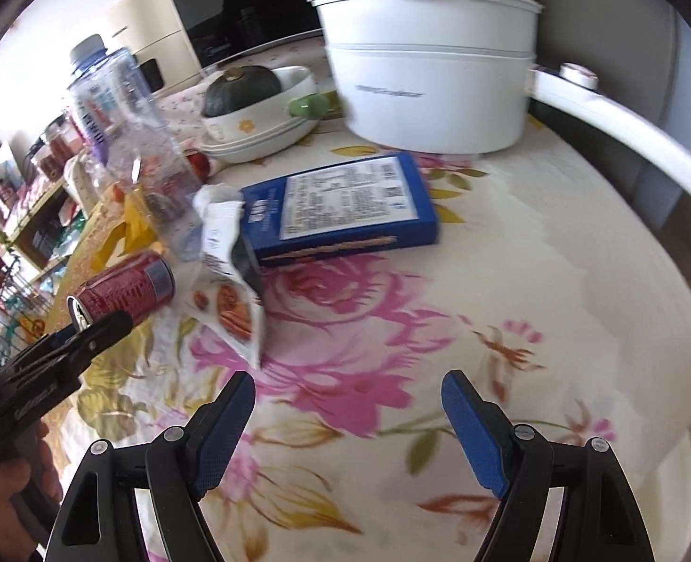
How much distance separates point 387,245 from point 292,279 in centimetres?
7.1

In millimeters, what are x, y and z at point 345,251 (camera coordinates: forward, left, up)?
(203, 0, 20)

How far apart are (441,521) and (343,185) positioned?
22.8 cm

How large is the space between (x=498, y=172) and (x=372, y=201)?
0.14 meters

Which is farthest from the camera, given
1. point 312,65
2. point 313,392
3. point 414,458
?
point 312,65

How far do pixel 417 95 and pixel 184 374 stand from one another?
11.16 inches

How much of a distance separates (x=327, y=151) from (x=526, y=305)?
9.87 inches

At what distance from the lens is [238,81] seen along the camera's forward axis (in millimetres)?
262

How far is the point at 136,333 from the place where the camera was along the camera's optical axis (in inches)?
8.21

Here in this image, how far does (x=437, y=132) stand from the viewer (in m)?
0.23

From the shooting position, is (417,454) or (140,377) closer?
(417,454)

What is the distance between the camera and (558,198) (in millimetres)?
208

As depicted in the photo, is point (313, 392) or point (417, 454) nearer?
point (417, 454)

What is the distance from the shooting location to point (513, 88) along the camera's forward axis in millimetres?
184

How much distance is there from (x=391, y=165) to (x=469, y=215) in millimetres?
74

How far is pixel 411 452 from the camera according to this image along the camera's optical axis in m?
0.13

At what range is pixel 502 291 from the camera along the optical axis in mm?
168

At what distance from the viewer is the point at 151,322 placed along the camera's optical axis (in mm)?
212

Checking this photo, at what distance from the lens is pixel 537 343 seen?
0.14m

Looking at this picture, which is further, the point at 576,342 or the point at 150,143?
the point at 150,143

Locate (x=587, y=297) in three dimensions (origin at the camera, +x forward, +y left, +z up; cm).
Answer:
(15.0, -16.9, -0.8)

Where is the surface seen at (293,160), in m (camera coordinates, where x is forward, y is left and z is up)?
(0.301, 0.057, 0.134)

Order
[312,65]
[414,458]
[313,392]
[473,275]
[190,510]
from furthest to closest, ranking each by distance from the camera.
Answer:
[312,65] → [473,275] → [313,392] → [414,458] → [190,510]
